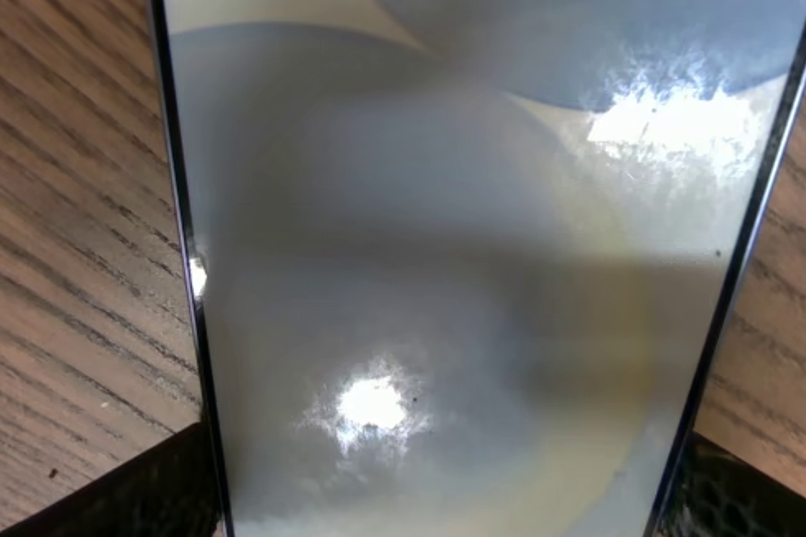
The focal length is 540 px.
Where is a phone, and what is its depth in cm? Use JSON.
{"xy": [476, 142], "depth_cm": 7.1}
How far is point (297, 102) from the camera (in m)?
0.070
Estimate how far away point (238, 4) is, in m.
0.066
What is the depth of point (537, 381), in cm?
8.4
